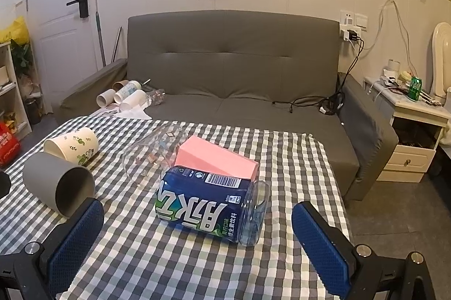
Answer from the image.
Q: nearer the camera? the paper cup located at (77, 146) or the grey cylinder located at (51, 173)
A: The grey cylinder
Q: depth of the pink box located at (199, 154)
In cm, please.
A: 27.8 centimetres
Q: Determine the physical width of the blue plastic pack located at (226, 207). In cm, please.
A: 6.0 centimetres
